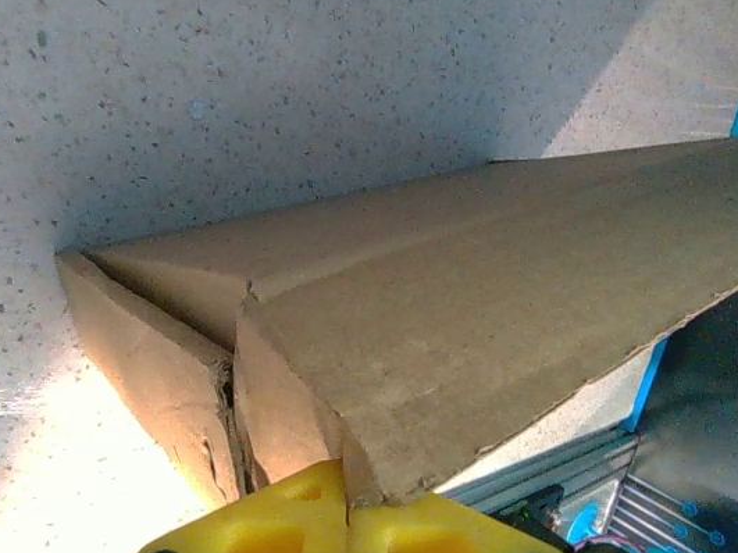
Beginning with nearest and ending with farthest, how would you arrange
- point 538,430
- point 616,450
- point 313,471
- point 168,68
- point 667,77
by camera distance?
1. point 313,471
2. point 168,68
3. point 667,77
4. point 538,430
5. point 616,450

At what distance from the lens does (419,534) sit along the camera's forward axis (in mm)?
69

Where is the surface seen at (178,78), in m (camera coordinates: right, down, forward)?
(-0.082, -0.085, 0.230)

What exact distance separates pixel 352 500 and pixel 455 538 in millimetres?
15

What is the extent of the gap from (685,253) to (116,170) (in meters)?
0.211

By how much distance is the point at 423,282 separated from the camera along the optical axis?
12.4 centimetres

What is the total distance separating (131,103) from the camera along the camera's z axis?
22.1 cm

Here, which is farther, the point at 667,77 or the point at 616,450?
the point at 616,450

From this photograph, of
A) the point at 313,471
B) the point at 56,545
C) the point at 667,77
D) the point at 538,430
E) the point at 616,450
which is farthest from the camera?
the point at 616,450

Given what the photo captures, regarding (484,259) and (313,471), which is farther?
(484,259)

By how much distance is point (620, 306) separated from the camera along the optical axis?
0.127 metres

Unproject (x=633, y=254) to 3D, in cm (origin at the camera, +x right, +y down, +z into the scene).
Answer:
(7.1, -0.6, 15.0)

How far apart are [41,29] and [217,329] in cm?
14.6

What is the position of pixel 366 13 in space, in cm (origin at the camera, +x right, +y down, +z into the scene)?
(-0.2, -13.5, 28.3)

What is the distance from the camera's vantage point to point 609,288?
0.133m

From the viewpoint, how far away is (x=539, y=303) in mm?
122

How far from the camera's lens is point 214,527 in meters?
0.067

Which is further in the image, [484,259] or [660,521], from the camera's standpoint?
[660,521]

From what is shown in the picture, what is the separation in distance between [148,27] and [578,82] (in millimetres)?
327

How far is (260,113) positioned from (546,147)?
24.9cm

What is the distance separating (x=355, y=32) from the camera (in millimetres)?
282

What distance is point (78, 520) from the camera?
0.257 metres

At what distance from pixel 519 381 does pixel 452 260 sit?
1.67 inches
